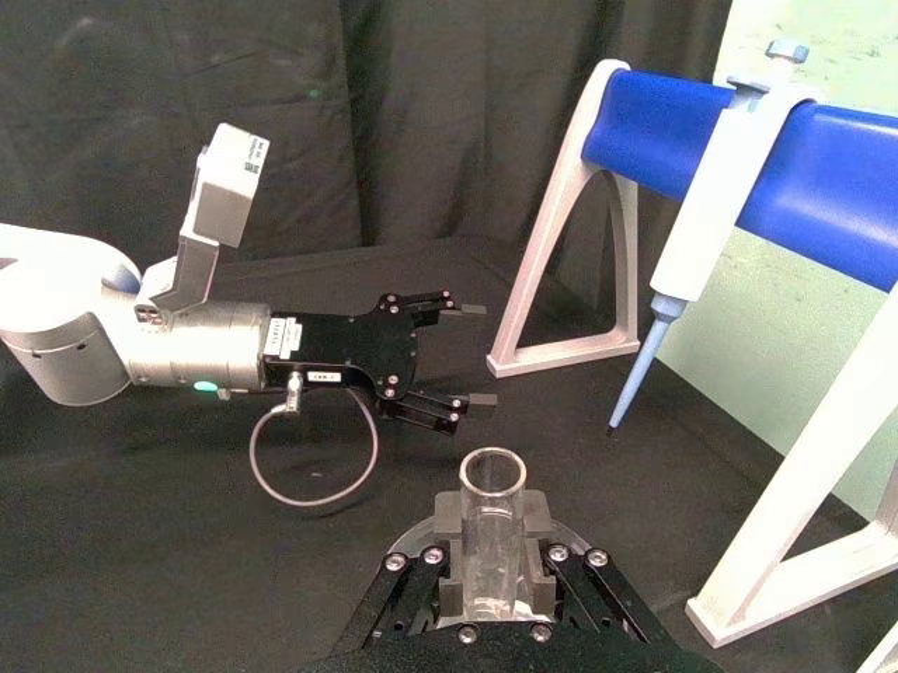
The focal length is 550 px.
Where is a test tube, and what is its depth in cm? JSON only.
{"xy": [497, 526], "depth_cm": 14.1}
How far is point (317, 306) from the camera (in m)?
0.650
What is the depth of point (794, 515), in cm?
27.0
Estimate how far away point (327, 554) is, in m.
0.356
